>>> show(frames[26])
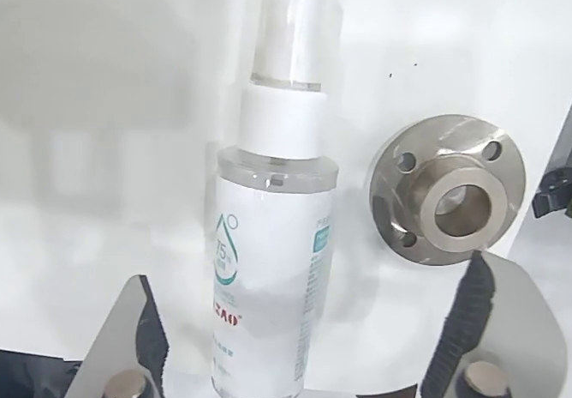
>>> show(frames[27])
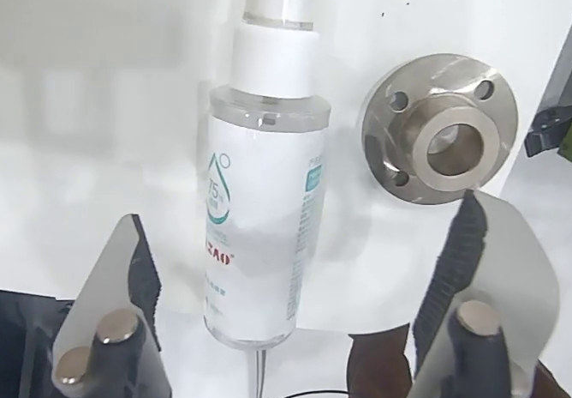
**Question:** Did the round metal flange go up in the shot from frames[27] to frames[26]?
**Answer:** no

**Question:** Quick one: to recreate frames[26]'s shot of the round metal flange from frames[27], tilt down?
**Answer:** no

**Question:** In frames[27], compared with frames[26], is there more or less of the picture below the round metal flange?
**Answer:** more

